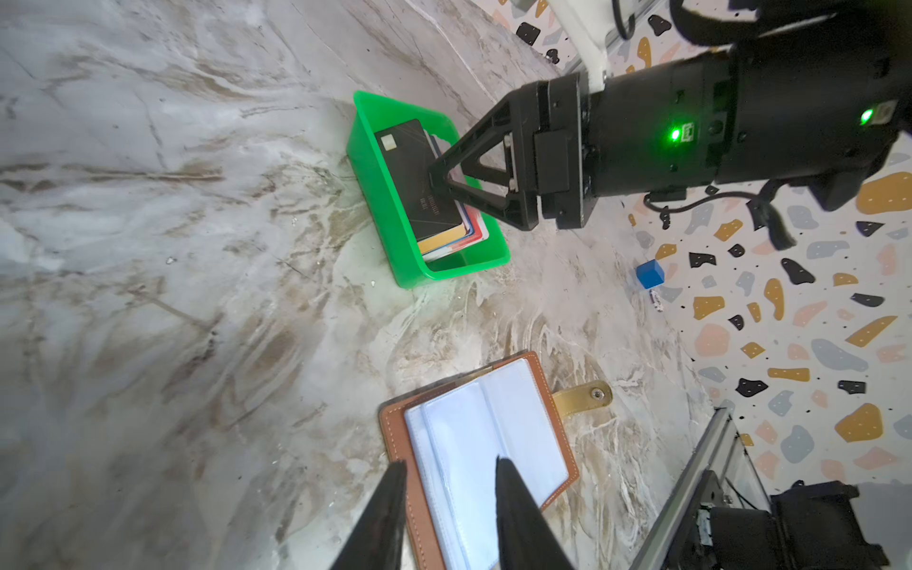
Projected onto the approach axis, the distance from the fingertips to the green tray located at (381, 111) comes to 197 mm.
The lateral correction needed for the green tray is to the left.
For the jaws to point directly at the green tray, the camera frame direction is up.
